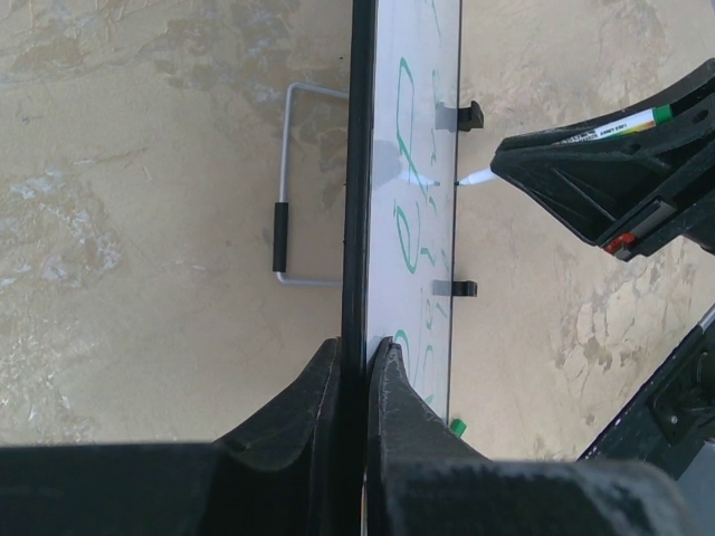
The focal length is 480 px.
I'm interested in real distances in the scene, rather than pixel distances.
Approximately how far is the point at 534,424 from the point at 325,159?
0.33 meters

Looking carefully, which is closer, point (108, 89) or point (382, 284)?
point (382, 284)

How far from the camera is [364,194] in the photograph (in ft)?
0.40

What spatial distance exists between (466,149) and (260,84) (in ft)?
0.61

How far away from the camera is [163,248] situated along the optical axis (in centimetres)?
34.1

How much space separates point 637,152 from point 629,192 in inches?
0.97

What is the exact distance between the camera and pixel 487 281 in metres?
0.44

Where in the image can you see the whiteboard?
(413,123)

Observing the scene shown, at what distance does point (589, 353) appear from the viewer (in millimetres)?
496

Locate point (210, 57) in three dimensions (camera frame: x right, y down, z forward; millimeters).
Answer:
(-105, -151, 351)

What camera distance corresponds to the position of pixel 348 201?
122mm

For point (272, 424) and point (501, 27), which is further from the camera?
point (501, 27)

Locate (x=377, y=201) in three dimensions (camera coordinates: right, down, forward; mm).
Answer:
(5, -18, 129)

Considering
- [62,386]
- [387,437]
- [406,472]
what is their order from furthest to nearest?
[62,386]
[387,437]
[406,472]

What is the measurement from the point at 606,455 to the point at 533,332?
0.559 ft

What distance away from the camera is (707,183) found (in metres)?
0.22

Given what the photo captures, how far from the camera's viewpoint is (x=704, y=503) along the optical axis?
560 millimetres

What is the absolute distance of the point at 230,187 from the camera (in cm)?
35.7

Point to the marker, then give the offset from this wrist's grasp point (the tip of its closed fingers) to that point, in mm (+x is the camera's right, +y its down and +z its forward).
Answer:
(575, 140), offset (120, -96, 110)

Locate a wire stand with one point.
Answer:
(280, 235)
